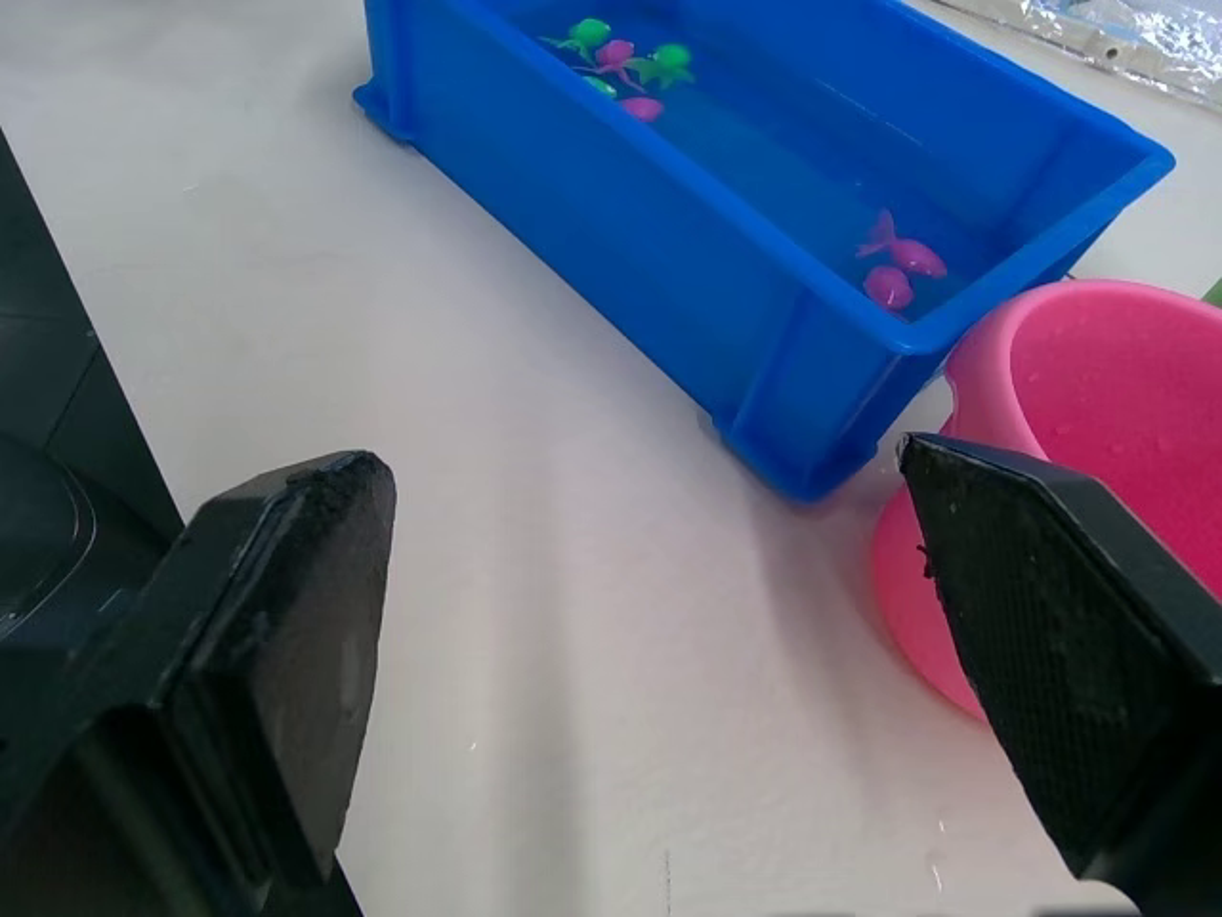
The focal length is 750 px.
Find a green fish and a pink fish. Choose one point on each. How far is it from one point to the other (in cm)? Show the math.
Green fish: at (669, 62), depth ≈ 36.6 cm
Pink fish: at (888, 287), depth ≈ 30.0 cm
Offset across the image ≈ 15.1 cm
Depth offset = 36.6 - 30.0 = 6.6 cm
Straight-line distance = √(offset across the image² + depth offset²) = √(15.1² + 6.6²) = 16.5 cm
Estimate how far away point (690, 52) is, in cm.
37.6
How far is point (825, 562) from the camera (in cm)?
24.1
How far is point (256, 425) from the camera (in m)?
0.24
